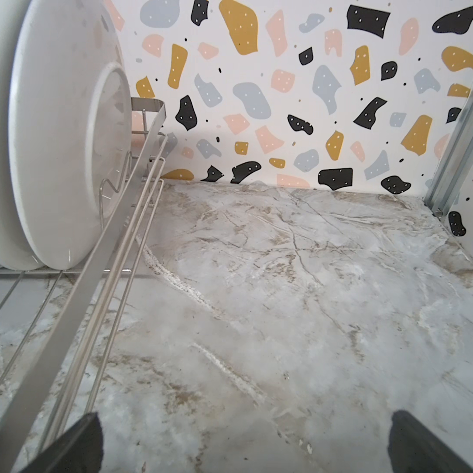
### The plate at x=71, y=97: left or right of the hand? Use a full sentence.
The plate at x=71, y=97 is positioned to the gripper's left.

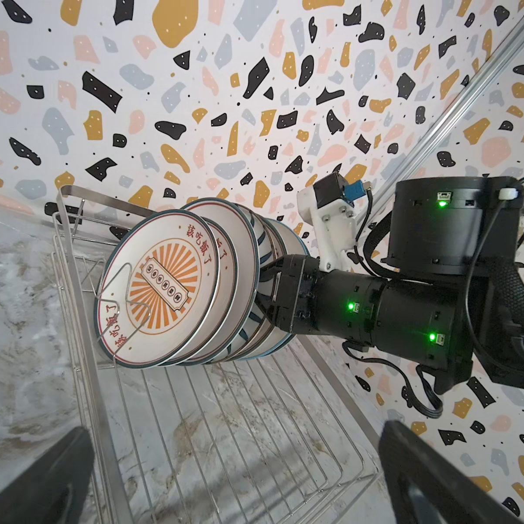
### The plate at x=160, y=271: left or right of the hand? Use a full sentence.
The plate at x=160, y=271 is positioned to the gripper's left.

